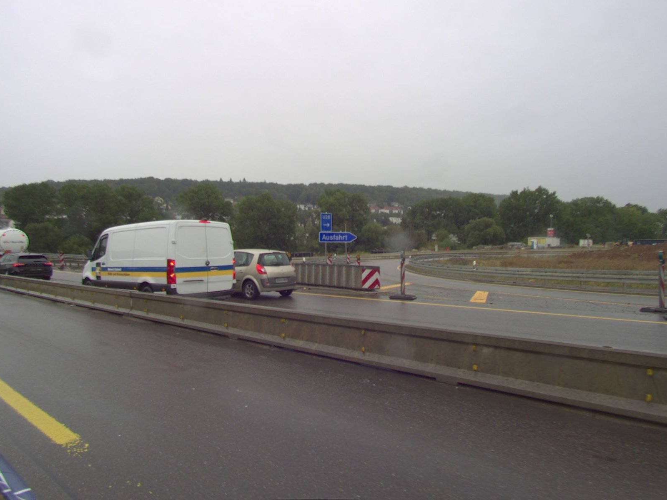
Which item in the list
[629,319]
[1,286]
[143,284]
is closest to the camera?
[629,319]

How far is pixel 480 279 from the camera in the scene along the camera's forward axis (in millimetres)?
28758

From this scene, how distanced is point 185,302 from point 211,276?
4.22 feet

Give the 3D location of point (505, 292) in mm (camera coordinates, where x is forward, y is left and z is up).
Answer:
(16665, -6742, -1636)

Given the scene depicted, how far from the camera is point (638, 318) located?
9152 millimetres

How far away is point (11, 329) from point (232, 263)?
4.62m

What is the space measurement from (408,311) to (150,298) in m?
6.25

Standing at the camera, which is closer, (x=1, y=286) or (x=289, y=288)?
(x=289, y=288)

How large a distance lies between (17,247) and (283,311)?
33741 millimetres

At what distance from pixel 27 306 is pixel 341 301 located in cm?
933

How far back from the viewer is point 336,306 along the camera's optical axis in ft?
38.2

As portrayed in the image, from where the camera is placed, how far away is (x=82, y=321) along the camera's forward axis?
9.17 meters

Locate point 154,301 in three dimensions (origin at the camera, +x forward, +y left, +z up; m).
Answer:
(9.18, 4.02, -1.13)

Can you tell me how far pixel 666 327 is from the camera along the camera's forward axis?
8.16 m

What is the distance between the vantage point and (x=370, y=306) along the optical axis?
457 inches

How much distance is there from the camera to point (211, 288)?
9486 millimetres

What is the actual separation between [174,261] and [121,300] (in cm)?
196

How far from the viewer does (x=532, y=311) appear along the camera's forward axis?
1038cm

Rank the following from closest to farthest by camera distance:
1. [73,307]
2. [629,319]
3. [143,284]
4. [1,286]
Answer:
[629,319] → [143,284] → [73,307] → [1,286]

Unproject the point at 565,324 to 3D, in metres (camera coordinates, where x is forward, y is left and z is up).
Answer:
(8.55, -4.67, -1.46)

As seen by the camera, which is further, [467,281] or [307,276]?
[467,281]

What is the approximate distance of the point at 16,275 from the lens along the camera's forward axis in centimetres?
1867

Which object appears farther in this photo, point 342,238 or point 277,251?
point 342,238
